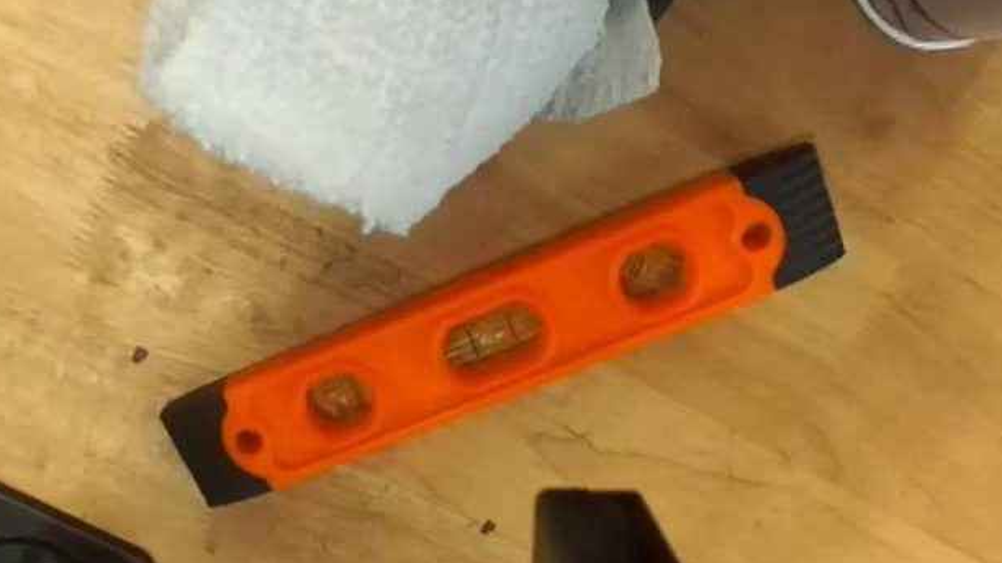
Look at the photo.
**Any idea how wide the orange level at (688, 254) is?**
0.043 m

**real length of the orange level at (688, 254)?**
0.228 m

